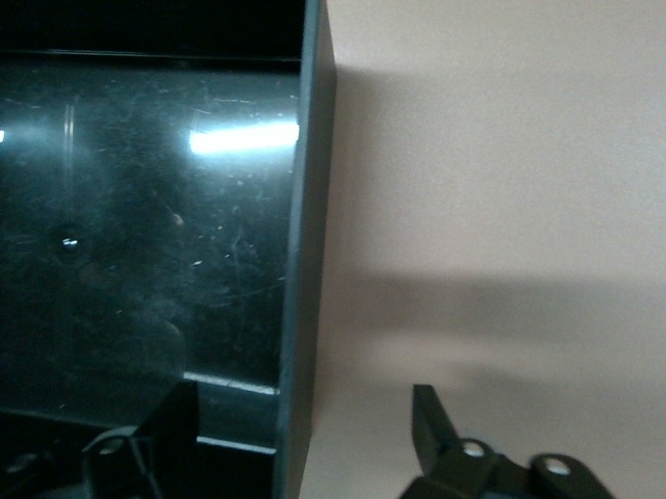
Q1. What's the distance between the spot at (442,44) and the spot at (533,269)?
A. 8 cm
B. 5 cm
C. 13 cm
D. 21 cm
A1. C.

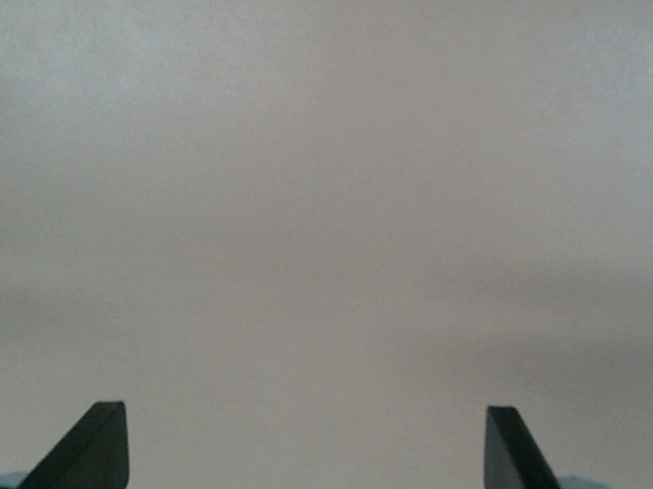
Q2. What's the distance between the spot at (402,352) and the spot at (441,25)?
A. 103 cm
B. 56 cm
C. 17 cm
D. 31 cm
A2. D.

